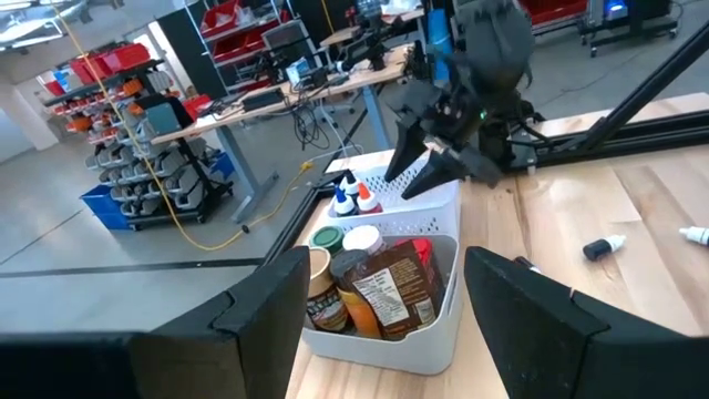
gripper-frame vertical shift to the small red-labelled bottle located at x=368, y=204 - down: 5 in
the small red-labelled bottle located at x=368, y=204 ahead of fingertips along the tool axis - 15 in
